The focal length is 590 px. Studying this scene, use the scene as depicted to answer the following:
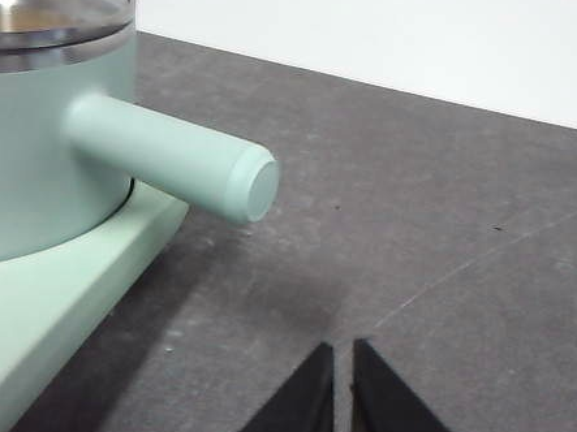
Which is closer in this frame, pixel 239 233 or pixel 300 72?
pixel 239 233

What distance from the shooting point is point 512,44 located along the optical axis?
65.7 centimetres

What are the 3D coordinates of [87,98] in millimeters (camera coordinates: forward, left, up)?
(243, 79, 47)

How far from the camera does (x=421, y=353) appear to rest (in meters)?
0.318

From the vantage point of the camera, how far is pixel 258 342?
1.019 feet

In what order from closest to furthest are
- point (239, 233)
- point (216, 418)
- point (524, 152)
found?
1. point (216, 418)
2. point (239, 233)
3. point (524, 152)

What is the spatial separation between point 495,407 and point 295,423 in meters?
0.237

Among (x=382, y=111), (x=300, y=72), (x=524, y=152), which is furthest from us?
(x=300, y=72)

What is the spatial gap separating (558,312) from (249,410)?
213mm

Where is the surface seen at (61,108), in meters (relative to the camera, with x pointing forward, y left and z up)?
(0.236, 0.087, 0.041)

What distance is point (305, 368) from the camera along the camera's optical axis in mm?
107

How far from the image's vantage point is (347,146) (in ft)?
1.785

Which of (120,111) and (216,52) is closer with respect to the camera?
(120,111)

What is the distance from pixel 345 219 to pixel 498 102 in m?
0.364

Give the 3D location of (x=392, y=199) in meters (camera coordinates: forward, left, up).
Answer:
(0.466, -0.084, 0.013)

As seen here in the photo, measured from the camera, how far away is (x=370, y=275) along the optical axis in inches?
14.72

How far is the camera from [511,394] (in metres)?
0.299

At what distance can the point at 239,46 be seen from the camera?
2.434 feet

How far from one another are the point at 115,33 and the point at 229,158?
0.082 meters

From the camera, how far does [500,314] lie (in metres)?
0.356

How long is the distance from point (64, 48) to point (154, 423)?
15.8cm

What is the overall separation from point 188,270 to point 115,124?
0.138m

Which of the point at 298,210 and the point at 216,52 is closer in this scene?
the point at 298,210
